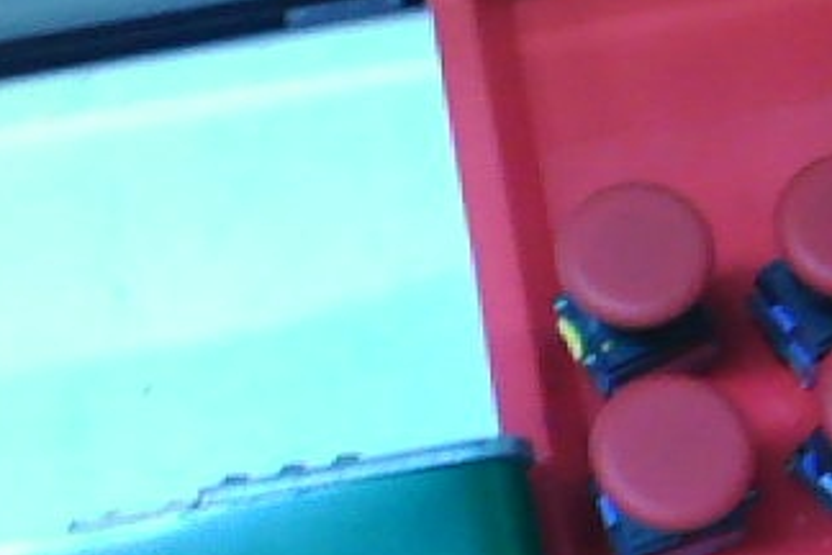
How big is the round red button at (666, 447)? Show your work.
Real size ≈ 3.7 cm
Endpoints: (615, 396), (730, 510)
Size in pixels = √((730 − 615)² + (510 − 396)²) = 162 px
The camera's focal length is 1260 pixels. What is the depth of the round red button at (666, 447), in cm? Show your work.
Depth = focal length × real size / size in pixels = 1260 × 3.7 / 162 = 28.8 cm
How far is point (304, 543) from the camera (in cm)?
29.9
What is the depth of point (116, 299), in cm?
39.8
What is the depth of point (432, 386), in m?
0.38
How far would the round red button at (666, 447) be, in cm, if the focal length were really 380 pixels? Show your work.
Depth = focal length × real size / size in pixels = 380 × 3.7 / 162 = 8.7 cm
